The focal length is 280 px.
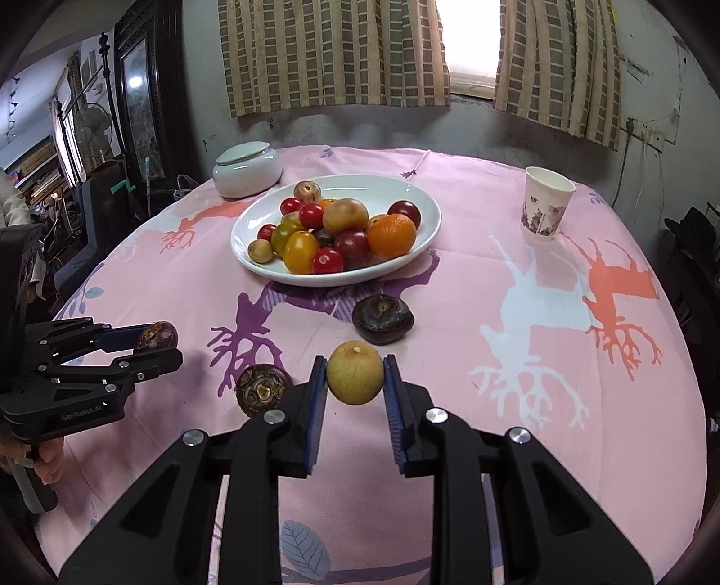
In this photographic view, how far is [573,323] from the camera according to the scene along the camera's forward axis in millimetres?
203

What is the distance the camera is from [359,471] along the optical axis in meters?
0.149

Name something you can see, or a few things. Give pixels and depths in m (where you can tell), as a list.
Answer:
- small yellow fruit [355, 378]: 0.104 m
- round table [585, 341]: 0.186 m
- wall socket [632, 128]
- window [468, 40]
- dark wooden cabinet [139, 90]
- white plate [418, 202]

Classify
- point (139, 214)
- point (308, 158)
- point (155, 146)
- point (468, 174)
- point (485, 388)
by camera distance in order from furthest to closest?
point (139, 214) → point (155, 146) → point (308, 158) → point (468, 174) → point (485, 388)

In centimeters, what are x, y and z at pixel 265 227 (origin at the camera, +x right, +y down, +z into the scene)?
(-10.7, -7.8, 30.4)

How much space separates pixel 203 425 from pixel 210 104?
4.955 feet

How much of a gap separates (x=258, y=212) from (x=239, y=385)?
10.38 inches

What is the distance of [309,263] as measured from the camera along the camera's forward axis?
257 millimetres

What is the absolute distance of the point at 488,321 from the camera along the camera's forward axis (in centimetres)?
22.5

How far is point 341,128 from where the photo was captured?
97.5 centimetres

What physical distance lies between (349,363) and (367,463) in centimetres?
9.5

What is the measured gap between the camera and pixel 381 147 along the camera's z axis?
982mm

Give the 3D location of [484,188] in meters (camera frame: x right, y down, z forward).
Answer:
(0.214, -0.177, 0.404)

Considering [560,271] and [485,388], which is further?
[560,271]

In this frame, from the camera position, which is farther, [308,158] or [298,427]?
[308,158]

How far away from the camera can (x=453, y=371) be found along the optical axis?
0.641ft

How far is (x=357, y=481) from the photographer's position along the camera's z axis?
14.5cm

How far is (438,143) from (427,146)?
0.045 m
